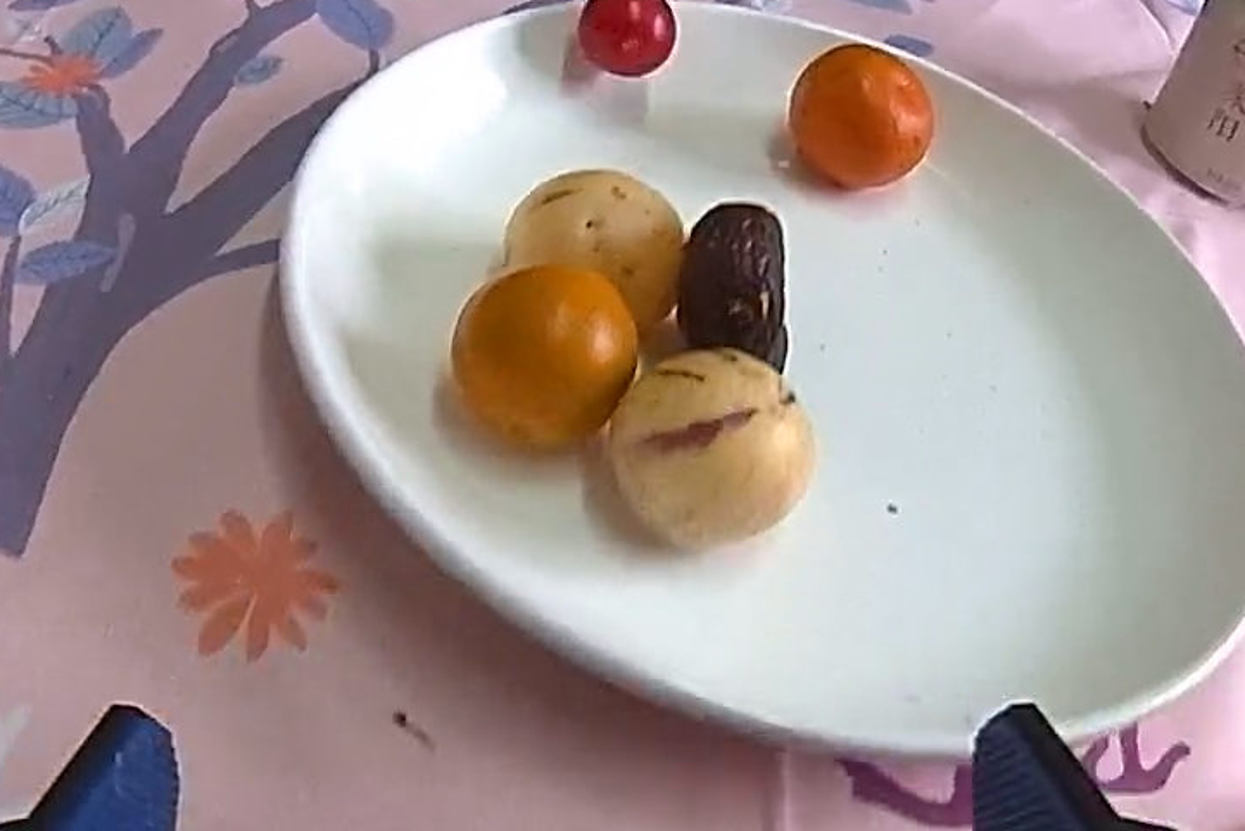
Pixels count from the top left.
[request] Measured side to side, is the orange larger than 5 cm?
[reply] no
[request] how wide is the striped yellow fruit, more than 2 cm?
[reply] yes
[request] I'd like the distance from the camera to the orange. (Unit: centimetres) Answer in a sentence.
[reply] From the viewpoint of this photo, the orange is 20.6 cm away.
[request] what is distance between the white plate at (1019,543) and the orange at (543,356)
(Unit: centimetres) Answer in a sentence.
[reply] The 3D distance between the white plate and the orange comes to 12.1 cm.
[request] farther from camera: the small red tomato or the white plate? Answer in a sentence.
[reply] Of the two, the small red tomato and the white plate, the farther is the small red tomato.
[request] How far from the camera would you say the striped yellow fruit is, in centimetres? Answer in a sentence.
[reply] Seen from the camera, the striped yellow fruit lies at a depth of 19.9 cm.
